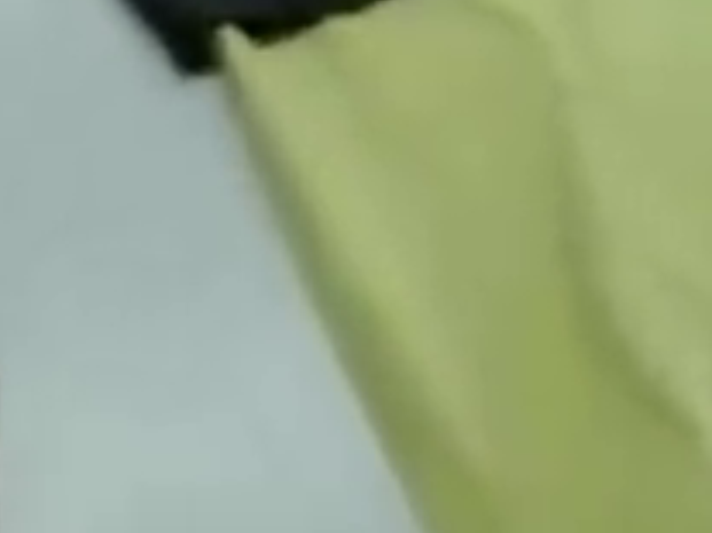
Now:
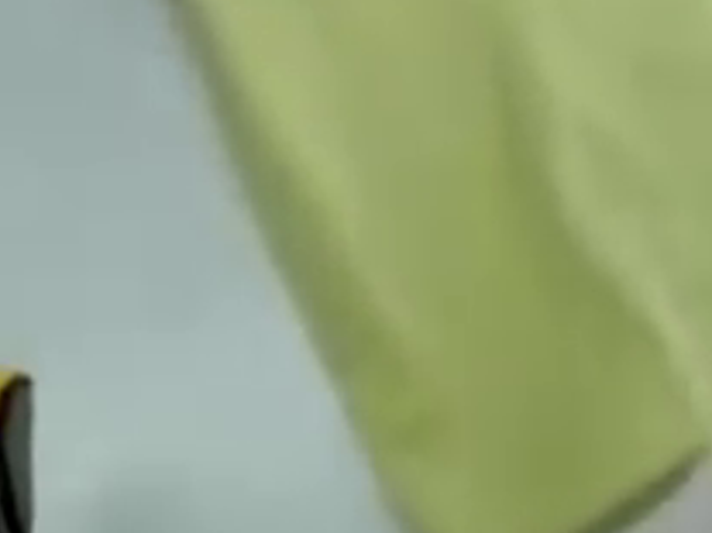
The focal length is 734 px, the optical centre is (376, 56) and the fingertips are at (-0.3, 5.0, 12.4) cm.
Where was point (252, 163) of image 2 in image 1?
[318, 279]
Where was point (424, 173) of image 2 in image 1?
[484, 284]
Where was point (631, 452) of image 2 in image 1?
out of view
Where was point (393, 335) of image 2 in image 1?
[460, 445]
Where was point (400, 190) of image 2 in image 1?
[462, 303]
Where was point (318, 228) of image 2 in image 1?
[387, 346]
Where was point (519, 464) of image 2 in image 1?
out of view
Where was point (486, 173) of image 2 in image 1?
[543, 282]
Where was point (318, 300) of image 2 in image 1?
[392, 419]
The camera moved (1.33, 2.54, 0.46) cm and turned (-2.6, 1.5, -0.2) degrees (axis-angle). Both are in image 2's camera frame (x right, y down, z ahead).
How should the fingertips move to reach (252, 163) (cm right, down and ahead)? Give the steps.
Match in image 1: (318, 279)
Lens distortion: small
Corrected for the turn = (318, 279) rotated by (2.6, -1.5, 0.2) degrees = (299, 243)
Parallax in y = 243 − 163 = 80 px
Pixels from centre = 243 − 56 = 187 px
Depth = (focal length × move down − pixels from centre × move ahead) / parallax = (734 × 2.54 − 187 × 0.46) / 80 = (1864.36 − 86.02) / 80 = 1778.34 / 80 = 22.2 cm
Right of the camera = (x − centre x) × depth / focal length = (252 − 376) × 22.2 / 734 = -3.8 cm
Down from the camera = (y − centre y) × depth / focal length = (163 − 56) × 22.2 / 734 = 3.2 cm
Offset = (right, down, depth) − fingertips = (-3.8, 3.2, 22.2) − (-0.3, 5.0, 12.4) = (-3.5, -1.8, 9.8) cm
If I closed now, would that point be between the fingertips? no
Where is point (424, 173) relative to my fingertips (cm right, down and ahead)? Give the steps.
Match in image 1: (484, 284)
Lens distortion: too large to triangulate
Depth by eye ≈ 21.4 cm
Right of the camera = (x − centre x) × depth / focal length = (424 − 376) × 21.4 / 734 = 1.4 cm
Down from the camera = (y − centre y) × depth / focal length = (173 − 56) × 21.4 / 734 = 3.4 cm
Offset = (right, down, depth) − fingertips = (1.4, 3.4, 21.4) − (-0.3, 5.0, 12.4) = (1.7, -1.6, 9.0) cm
If I closed now, would that point be between the fingertips? no
